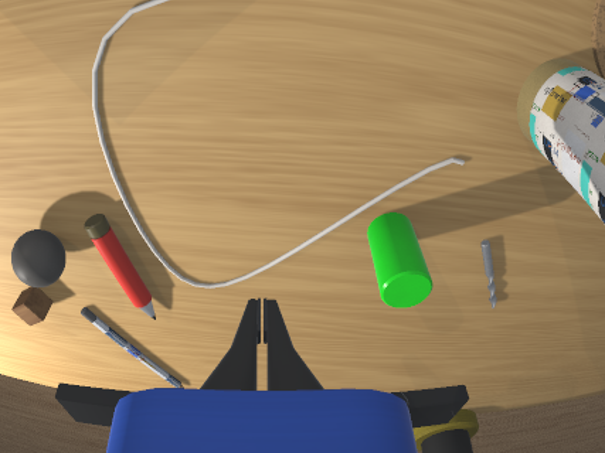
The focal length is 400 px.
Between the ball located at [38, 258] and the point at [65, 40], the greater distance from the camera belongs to the ball located at [38, 258].
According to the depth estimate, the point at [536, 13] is 6.3 in from the camera.
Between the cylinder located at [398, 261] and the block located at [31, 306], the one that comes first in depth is the cylinder.
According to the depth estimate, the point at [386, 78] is 7.3 in from the camera.
